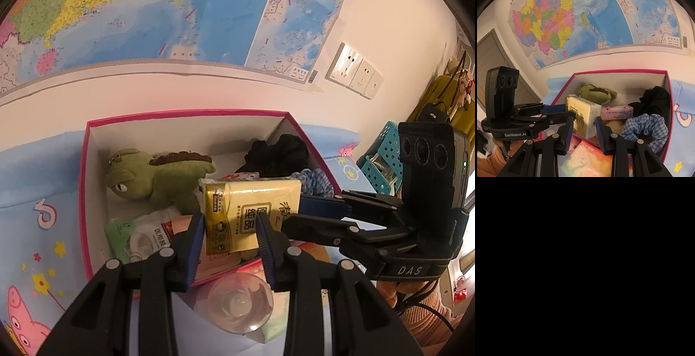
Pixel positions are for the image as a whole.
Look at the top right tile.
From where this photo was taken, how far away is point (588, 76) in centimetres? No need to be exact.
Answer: 28
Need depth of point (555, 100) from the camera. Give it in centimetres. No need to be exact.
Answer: 25
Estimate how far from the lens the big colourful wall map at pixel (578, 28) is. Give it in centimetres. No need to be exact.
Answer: 23
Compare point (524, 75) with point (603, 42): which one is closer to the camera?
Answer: point (603, 42)
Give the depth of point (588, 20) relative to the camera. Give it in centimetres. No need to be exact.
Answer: 19
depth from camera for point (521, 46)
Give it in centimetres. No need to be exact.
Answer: 54
